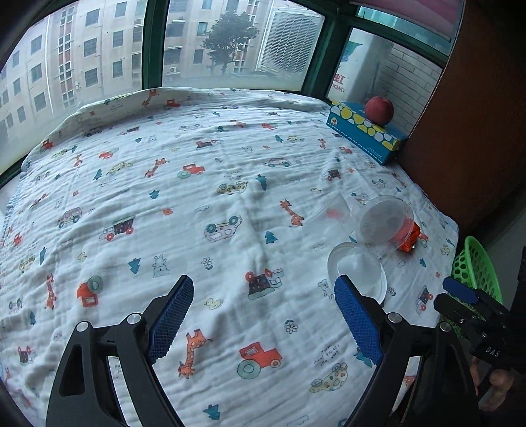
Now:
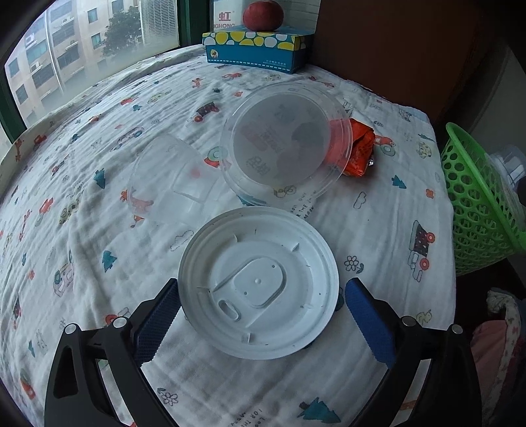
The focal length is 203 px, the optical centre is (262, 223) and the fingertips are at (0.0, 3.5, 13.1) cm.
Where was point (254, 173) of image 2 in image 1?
[364, 230]
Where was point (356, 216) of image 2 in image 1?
[397, 271]
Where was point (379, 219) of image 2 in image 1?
[407, 276]
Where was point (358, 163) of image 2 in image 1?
[407, 244]
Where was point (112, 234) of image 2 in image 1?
[274, 223]
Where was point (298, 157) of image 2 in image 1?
[383, 231]
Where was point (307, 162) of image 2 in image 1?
[385, 235]
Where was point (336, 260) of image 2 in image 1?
[386, 286]
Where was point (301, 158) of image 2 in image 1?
[384, 232]
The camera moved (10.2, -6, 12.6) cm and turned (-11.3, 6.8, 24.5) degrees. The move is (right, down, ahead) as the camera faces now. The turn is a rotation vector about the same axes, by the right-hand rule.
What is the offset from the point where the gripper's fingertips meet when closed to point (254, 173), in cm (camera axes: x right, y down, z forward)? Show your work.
Same point in image 1: (364, 230)
Lens distortion: too large to triangulate
Depth by eye ≈ 14.9 cm
Right of the camera = (x − centre x) × depth / focal length = (254 − 262) × 14.9 / 203 = -0.6 cm
Down from the camera = (y − centre y) × depth / focal length = (173 − 223) × 14.9 / 203 = -3.7 cm
Offset = (right, down, depth) − fingertips = (-0.6, -3.7, 14.9) − (0.0, 3.5, 13.1) = (-0.6, -7.2, 1.8) cm
Between the fingers? no
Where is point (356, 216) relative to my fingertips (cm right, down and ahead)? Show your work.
Same point in image 1: (397, 271)
Lens distortion: too large to triangulate
Depth by eye ≈ 15.5 cm
Right of the camera ≈ 7.8 cm
Down from the camera ≈ -0.6 cm
Offset = (right, down, depth) − fingertips = (7.8, -0.6, 15.5) − (0.0, 3.5, 13.1) = (7.8, -4.1, 2.4) cm
Between the fingers? no
